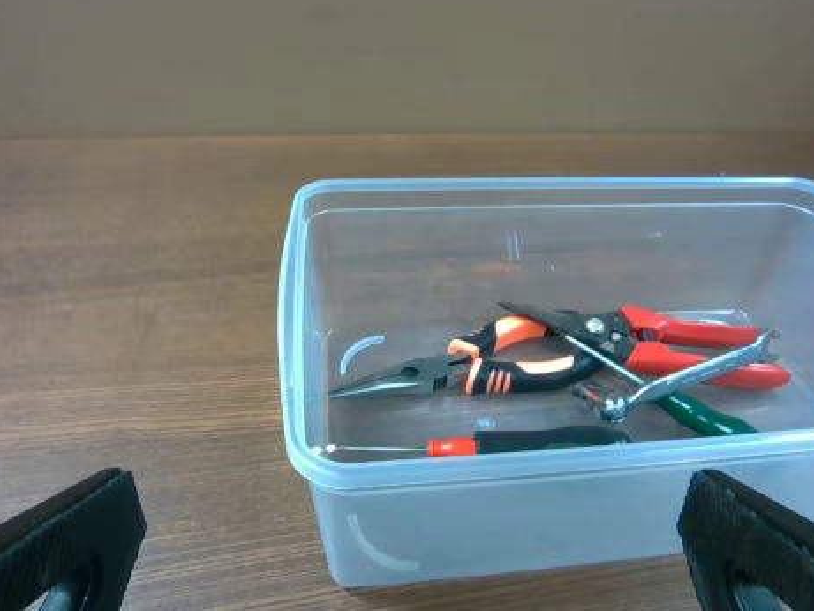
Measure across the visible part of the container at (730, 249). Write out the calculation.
Physical size ≈ 19.6 cm
Edges: (628, 179), (630, 557)
Size in the image = √((630 − 628)² + (557 − 179)²) = 378 px
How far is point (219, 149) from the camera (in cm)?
55.2
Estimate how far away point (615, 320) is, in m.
0.348
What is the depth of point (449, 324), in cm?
36.8
